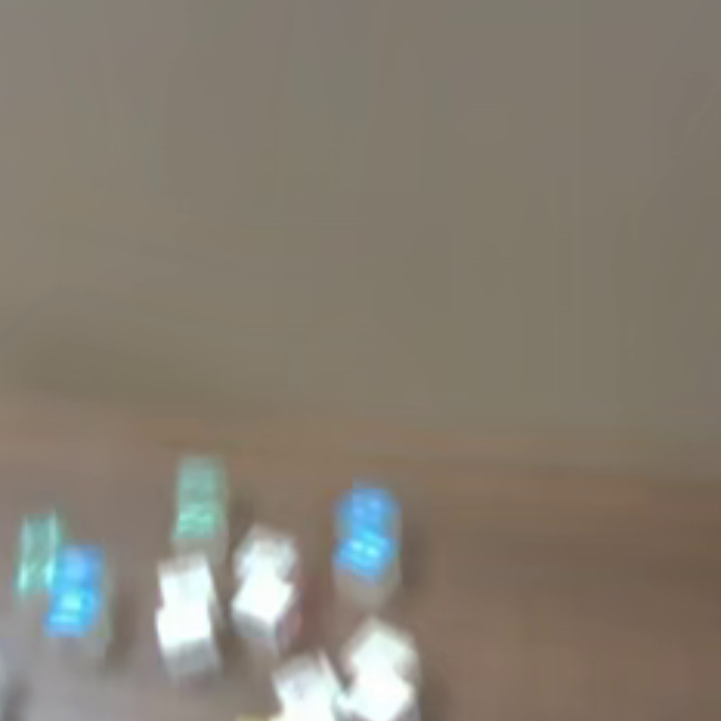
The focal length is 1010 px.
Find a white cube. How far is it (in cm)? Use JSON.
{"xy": [264, 601], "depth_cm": 57.4}
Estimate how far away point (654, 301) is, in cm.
57.0
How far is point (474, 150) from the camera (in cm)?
54.7
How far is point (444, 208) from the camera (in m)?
0.575
